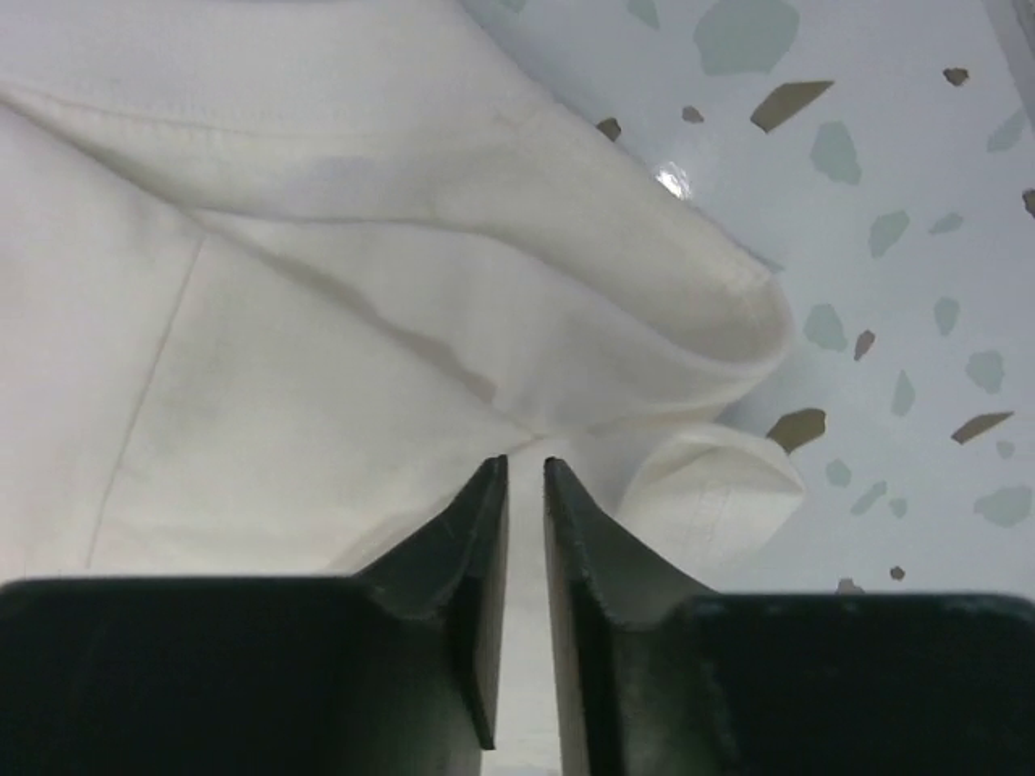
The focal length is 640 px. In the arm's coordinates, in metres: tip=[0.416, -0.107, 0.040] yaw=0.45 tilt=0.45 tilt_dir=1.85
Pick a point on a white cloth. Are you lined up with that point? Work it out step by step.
White cloth: pixel (321, 265)
Where the gripper would land: (519, 434)
Offset right in the picture ~ -0.045 m
Offset up in the picture ~ 0.046 m
Picture right, in the arm's axes = (cos(yaw), sin(yaw)) = (cos(0.45), sin(0.45)) = (0.900, 0.435)
Picture up, in the arm's axes = (-sin(yaw), cos(yaw)) = (-0.435, 0.900)
Move = offset right * picture right + offset up * picture up = -0.045 * (0.900, 0.435) + 0.046 * (-0.435, 0.900) = (-0.061, 0.022) m
Goal = tip + move = (0.416, -0.107) + (-0.061, 0.022) = (0.355, -0.085) m
Distance to move = sqrt((-0.061)**2 + 0.022**2) = 0.065 m
Lined up (within 0.02 m)? 0.065 >= 0.02, so no
